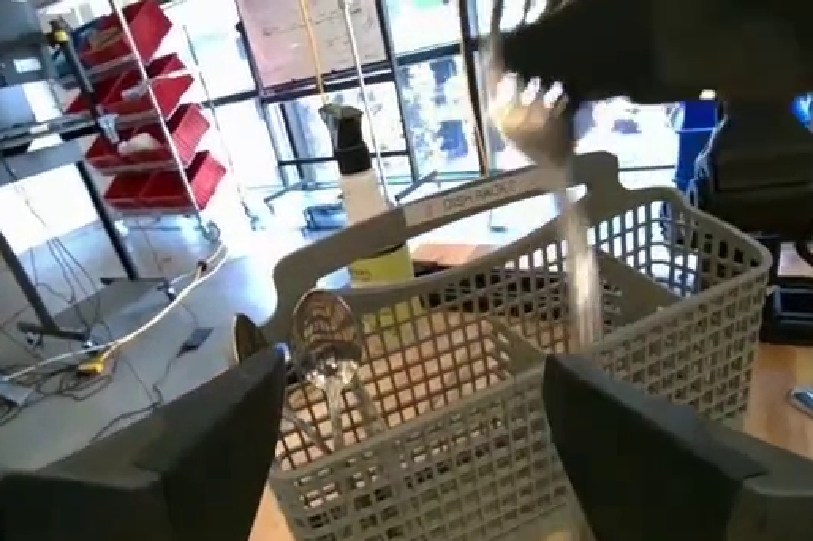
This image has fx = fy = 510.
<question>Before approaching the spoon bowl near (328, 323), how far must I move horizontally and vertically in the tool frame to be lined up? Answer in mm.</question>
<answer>Left: 32 mm, down: 56 mm</answer>
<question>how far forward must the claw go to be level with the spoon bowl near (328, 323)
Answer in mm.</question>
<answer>156 mm</answer>
